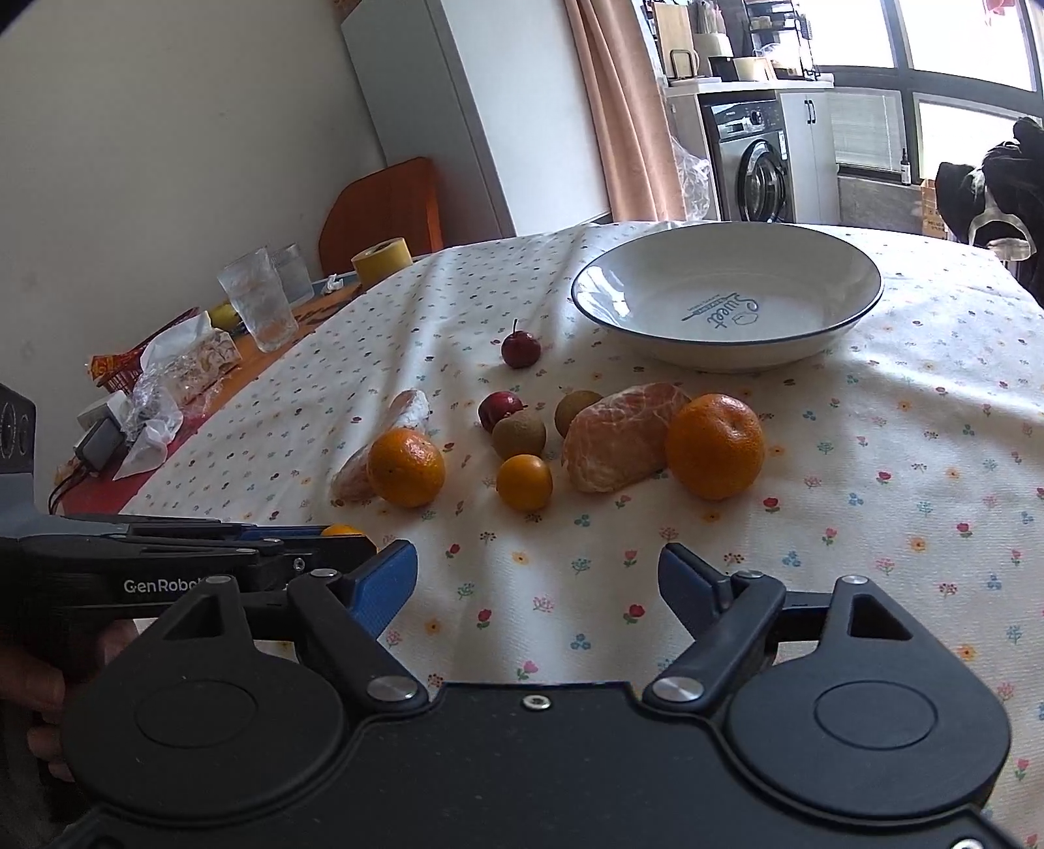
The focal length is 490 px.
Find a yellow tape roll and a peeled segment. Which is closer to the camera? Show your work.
Yellow tape roll: at (385, 257), depth ≈ 59.9 cm
Peeled segment: at (614, 440), depth ≈ 21.2 cm
Depths: 21.2 < 59.9
Closer to the camera: peeled segment
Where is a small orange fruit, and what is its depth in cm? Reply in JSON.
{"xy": [716, 440], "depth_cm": 17.5}
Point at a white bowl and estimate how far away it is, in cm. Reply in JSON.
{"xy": [737, 296], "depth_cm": 31.6}
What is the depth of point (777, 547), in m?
0.164
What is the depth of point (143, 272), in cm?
94.0
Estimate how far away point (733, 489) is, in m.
0.179
